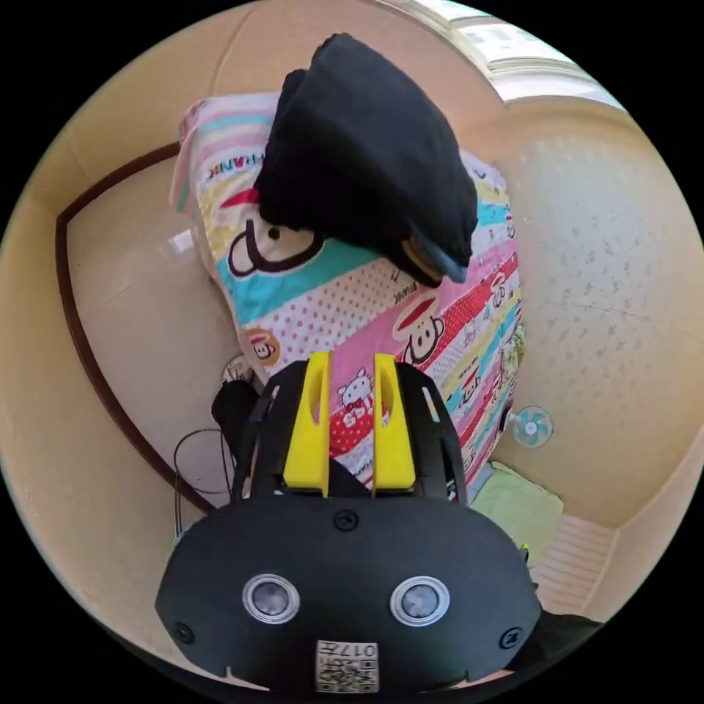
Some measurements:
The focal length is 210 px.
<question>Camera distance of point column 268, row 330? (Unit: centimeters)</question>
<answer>Looks like 29.4 cm.</answer>
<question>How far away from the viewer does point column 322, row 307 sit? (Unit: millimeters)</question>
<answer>Approximately 325 mm.</answer>
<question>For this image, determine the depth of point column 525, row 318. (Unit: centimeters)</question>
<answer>I'd estimate 113.9 cm.</answer>
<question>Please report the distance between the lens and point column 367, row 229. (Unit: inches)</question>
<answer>Somewhere near 11.0 in.</answer>
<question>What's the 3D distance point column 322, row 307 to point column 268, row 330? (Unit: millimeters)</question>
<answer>Straight line: 91 mm.</answer>
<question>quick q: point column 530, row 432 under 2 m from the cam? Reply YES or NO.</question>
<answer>YES.</answer>
